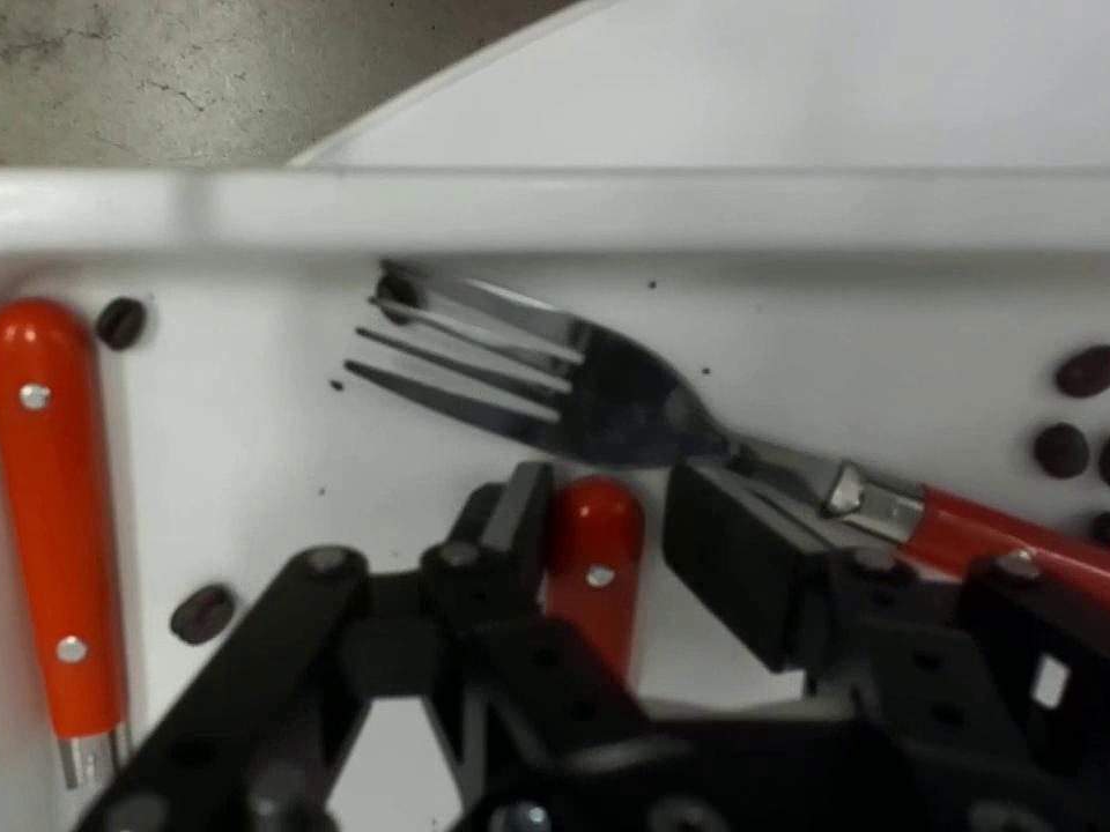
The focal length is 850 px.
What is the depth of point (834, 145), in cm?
15.2
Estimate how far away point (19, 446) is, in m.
0.146
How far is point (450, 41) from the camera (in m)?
0.844
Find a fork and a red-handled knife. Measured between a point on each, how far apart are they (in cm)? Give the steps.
Fork: at (633, 399), depth ≈ 15.3 cm
Red-handled knife: at (50, 521), depth ≈ 15.0 cm
Gap across the image ≈ 10.6 cm
Depth gap = 15.3 − 15.0 = 0.3 cm
Distance = √(gap across the image² + depth gap²) = √(10.6² + 0.3²) = 10.6 cm
